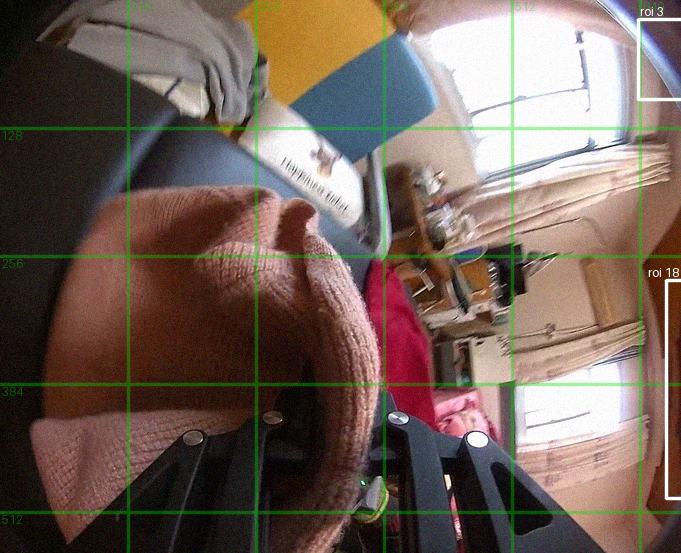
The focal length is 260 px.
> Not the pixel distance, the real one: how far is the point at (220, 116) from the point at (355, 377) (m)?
0.72 m
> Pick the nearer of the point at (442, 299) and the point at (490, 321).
The point at (442, 299)
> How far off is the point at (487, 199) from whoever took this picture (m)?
1.39 m
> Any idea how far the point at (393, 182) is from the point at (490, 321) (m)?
1.95 m
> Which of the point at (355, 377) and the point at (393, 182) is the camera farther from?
The point at (393, 182)
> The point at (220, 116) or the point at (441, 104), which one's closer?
The point at (220, 116)
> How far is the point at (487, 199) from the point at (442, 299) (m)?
0.76 m
